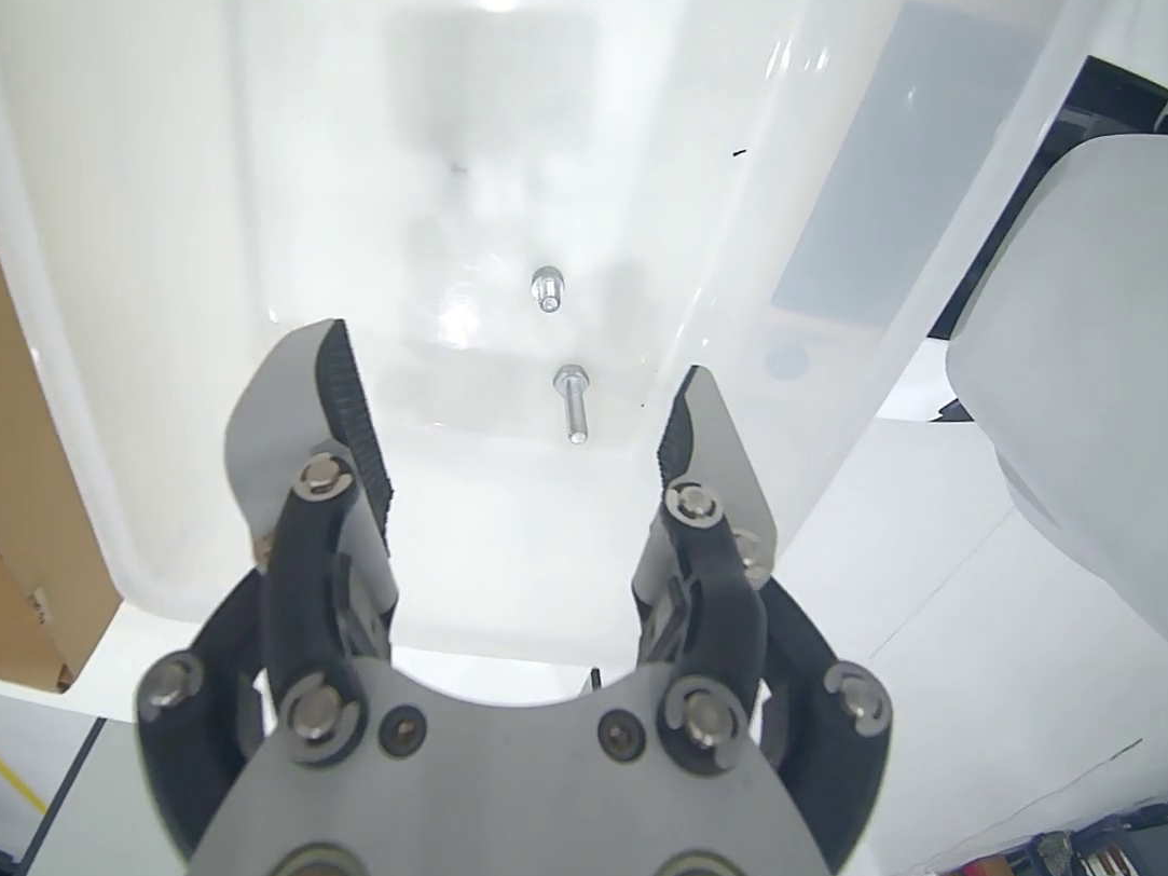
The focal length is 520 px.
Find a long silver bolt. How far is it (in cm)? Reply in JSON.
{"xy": [568, 383], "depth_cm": 22.3}
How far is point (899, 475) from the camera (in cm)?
113.6
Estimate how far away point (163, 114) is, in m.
0.17
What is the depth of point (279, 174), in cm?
18.4
